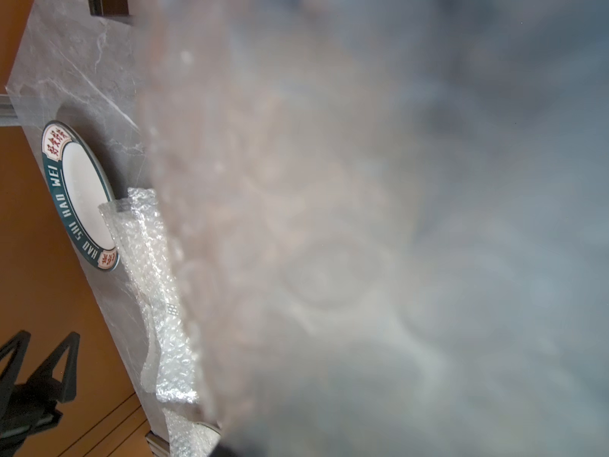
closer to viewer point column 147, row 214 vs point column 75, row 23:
Point column 147, row 214.
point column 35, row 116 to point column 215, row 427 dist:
54 cm.
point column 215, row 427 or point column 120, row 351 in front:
Point column 215, row 427.
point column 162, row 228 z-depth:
23 cm.
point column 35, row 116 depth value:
41 cm.
